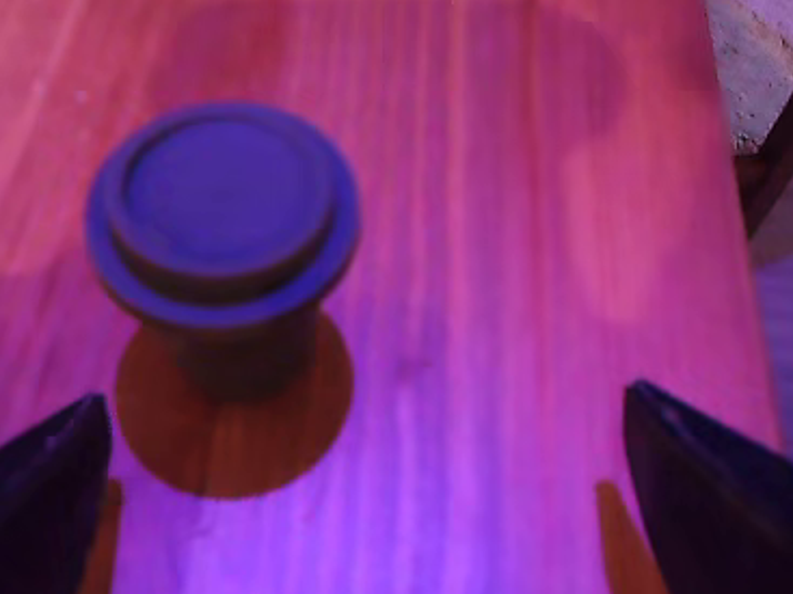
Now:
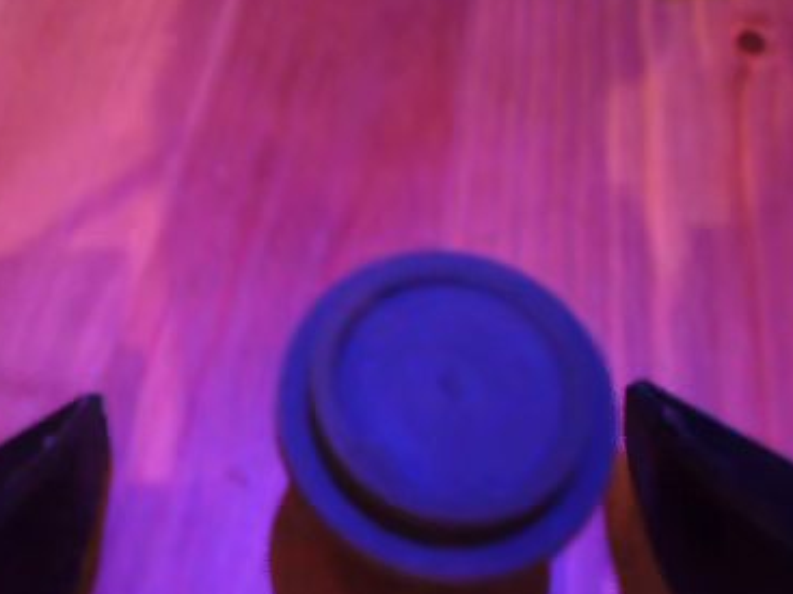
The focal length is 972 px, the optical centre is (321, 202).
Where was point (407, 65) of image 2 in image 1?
[246, 3]
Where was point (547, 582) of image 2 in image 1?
[350, 393]
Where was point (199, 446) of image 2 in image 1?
[56, 310]
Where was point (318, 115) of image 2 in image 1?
[167, 46]
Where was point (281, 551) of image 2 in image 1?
[125, 386]
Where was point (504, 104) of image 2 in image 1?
[329, 29]
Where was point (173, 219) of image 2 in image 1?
[37, 135]
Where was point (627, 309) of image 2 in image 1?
[427, 183]
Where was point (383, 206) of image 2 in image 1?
hidden
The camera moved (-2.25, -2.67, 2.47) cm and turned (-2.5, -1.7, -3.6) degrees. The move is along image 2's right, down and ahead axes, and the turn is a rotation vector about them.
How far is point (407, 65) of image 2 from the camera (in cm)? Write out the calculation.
Same point in image 1: (246, 3)
Lens distortion: small
Without the rotation = (246, 3) rotated by (2.5, 1.7, 3.6) degrees = (288, -45)
Parallax in x = 288 - 407 = -119 px
Pixels from centre = 288 - 321 = -33 px
Depth = (focal length · move right - pixels from centre · move ahead) / parallax = (972 · (-2.25) - (-33) · 2.47) / (-119) = (-2187 - (-81.51)) / (-119) = -2105.49 / (-119) = 17.7 cm
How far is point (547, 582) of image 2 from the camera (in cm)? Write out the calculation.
Same point in image 1: (350, 393)
Lens distortion: small
Without the rotation = (350, 393) rotated by (2.5, 1.7, 3.6) degrees = (368, 352)
Parallax in y = 352 - 582 = -230 px
Pixels from centre = 352 - 202 = 150 px
Depth = (focal length · move down - pixels from centre · move ahead) / parallax = (972 · (-2.67) - 150 · 2.47) / (-230) = (-2595.24 - 370.5) / (-230) = -2965.74 / (-230) = 12.9 cm
